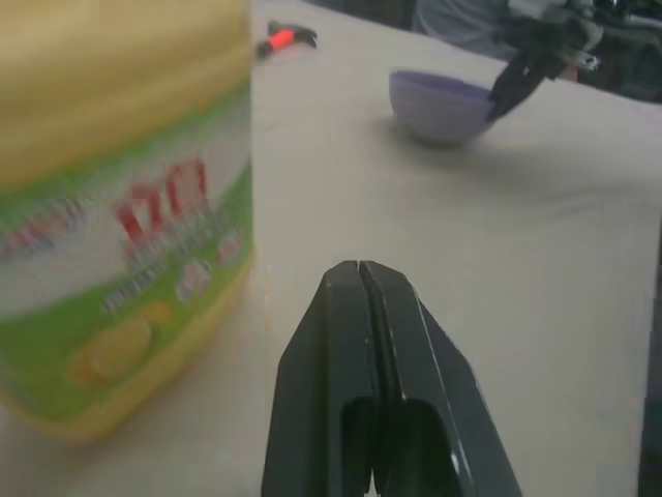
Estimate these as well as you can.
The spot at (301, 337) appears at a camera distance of 2.7 inches.
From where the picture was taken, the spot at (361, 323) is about 2.6 inches away.
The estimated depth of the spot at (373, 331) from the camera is 2.7 inches.
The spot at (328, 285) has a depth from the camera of 3.0 inches.
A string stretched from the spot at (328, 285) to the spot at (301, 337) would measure 0.5 inches.
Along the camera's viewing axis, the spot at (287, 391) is 2.4 inches out.
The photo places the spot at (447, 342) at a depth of 2.7 inches.
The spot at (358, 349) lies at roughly 2.5 inches from the camera.
